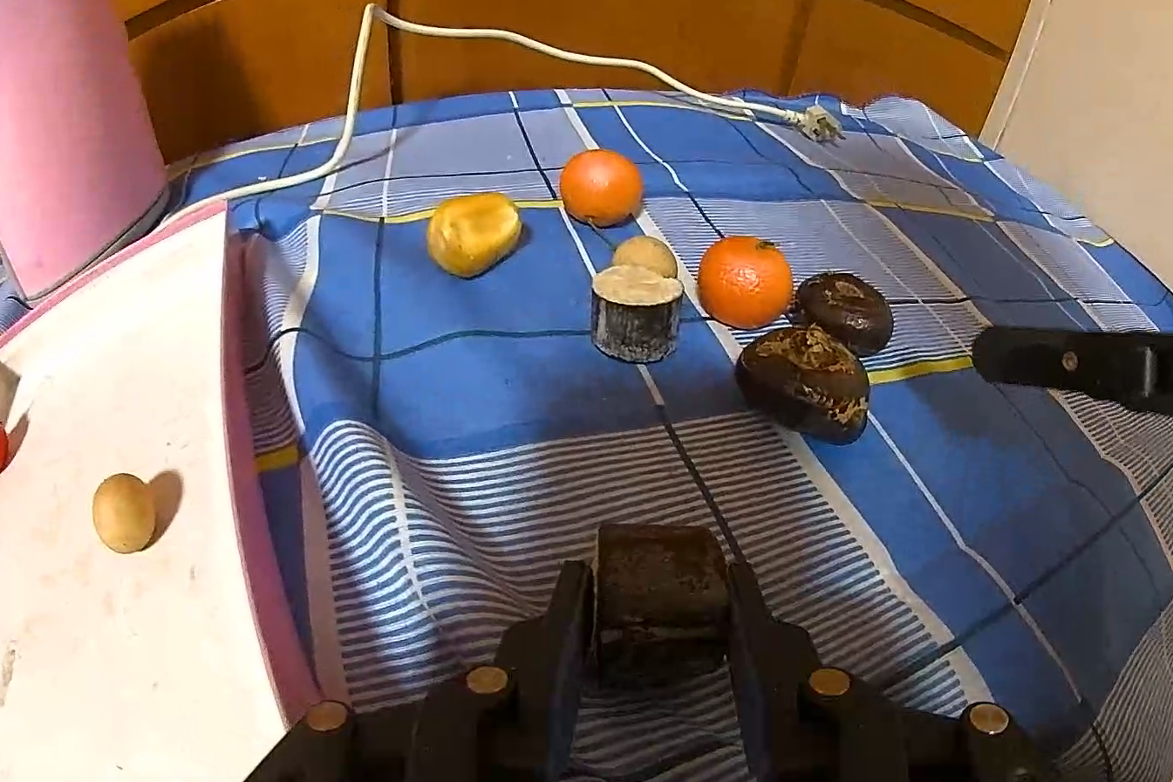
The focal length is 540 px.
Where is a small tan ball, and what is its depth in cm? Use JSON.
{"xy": [646, 257], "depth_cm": 20.8}
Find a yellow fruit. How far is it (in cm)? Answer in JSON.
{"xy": [472, 233], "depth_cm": 19.7}
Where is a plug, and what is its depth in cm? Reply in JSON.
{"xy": [820, 124], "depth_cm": 39.7}
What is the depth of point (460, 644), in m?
0.11
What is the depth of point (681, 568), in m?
0.11
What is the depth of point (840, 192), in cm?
33.3
